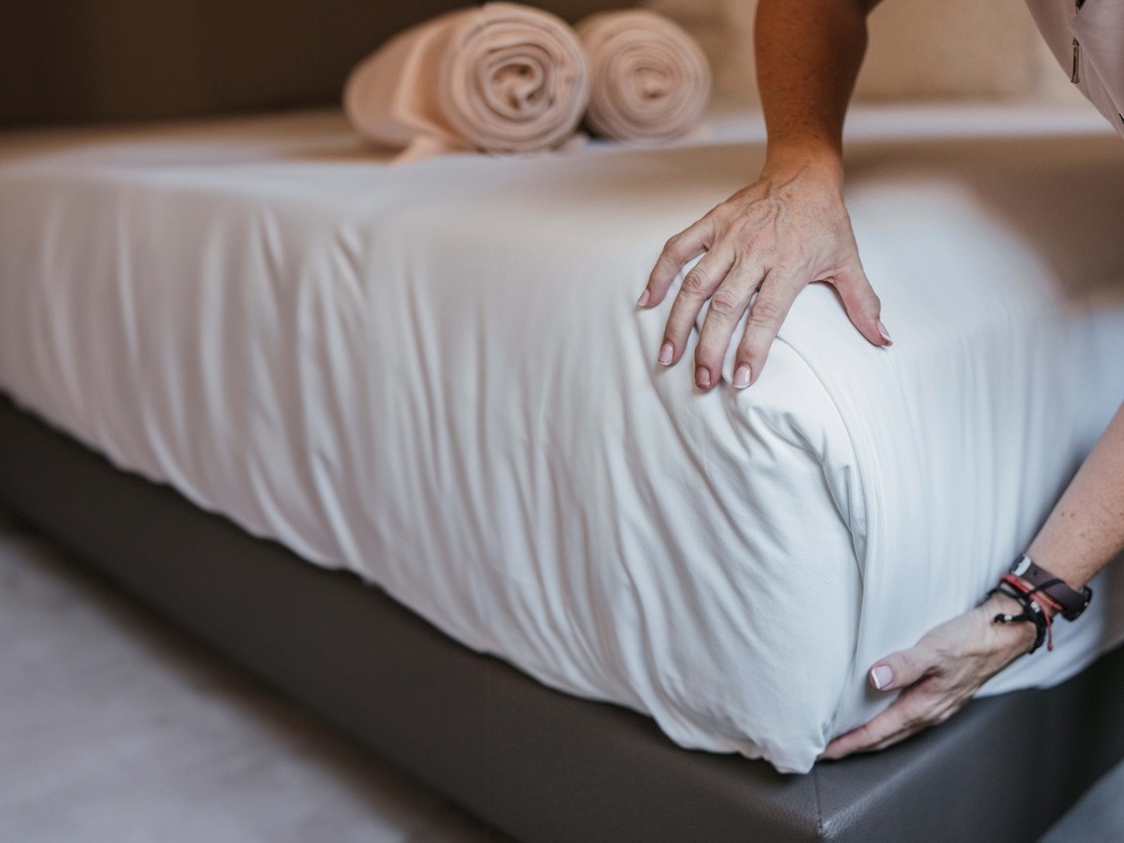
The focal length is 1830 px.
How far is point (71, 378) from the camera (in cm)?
175.6
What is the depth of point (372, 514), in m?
1.32
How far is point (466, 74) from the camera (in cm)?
169.2
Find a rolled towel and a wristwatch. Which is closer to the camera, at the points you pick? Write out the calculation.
Rolled towel: pixel (643, 75), depth: about 180.8 cm
Wristwatch: pixel (1052, 587), depth: about 112.9 cm
Depths: 112.9 < 180.8
Closer: wristwatch
